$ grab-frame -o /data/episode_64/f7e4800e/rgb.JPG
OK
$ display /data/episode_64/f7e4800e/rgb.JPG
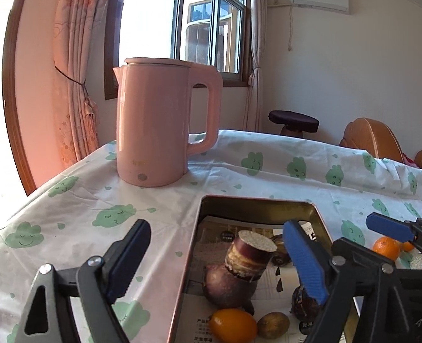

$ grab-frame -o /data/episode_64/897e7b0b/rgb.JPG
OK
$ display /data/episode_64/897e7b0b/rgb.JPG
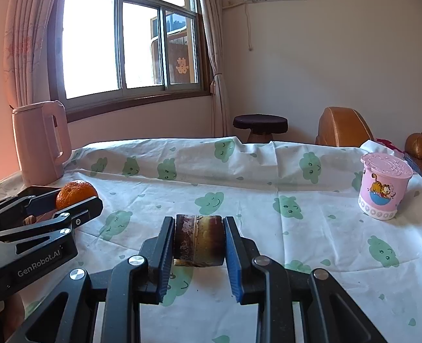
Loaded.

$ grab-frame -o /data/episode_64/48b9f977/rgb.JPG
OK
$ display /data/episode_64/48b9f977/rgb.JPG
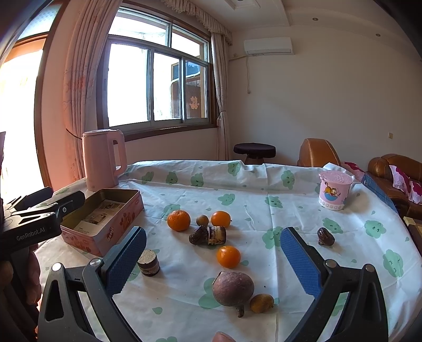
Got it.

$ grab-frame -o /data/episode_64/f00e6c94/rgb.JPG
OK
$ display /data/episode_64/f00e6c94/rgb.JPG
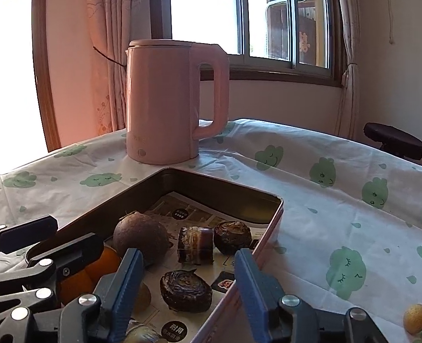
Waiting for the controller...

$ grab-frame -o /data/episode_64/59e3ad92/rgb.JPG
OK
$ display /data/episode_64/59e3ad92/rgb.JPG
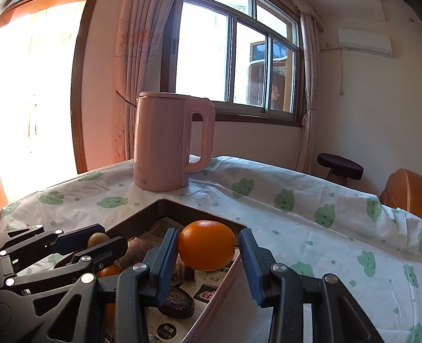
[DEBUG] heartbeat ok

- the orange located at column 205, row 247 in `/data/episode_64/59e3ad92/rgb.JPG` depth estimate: 10.3 centimeters.
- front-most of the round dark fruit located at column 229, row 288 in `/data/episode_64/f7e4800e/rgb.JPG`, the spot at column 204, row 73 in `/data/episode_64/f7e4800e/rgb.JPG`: The round dark fruit located at column 229, row 288 in `/data/episode_64/f7e4800e/rgb.JPG`.
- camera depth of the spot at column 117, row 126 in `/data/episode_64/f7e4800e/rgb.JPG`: 29.9 centimeters.
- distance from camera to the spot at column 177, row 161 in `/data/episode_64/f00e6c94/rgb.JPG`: 42.4 centimeters.
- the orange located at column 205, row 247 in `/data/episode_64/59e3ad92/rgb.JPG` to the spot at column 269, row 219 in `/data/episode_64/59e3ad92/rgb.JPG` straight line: 24.2 centimeters.
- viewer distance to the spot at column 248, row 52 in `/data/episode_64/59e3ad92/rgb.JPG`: 144.7 centimeters.
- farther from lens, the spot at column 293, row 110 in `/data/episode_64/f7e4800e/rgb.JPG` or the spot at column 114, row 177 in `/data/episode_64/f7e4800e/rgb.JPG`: The spot at column 293, row 110 in `/data/episode_64/f7e4800e/rgb.JPG`.
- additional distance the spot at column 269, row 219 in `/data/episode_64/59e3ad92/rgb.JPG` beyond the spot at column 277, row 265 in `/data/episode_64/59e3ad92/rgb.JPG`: 24.0 centimeters.
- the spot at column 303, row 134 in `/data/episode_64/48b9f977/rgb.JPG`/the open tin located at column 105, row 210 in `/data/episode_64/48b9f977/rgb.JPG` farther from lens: The spot at column 303, row 134 in `/data/episode_64/48b9f977/rgb.JPG`.
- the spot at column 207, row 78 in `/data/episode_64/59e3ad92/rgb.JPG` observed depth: 129.6 centimeters.
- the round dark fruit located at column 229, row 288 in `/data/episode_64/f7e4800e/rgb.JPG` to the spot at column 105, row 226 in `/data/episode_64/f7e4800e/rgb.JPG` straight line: 19.0 centimeters.
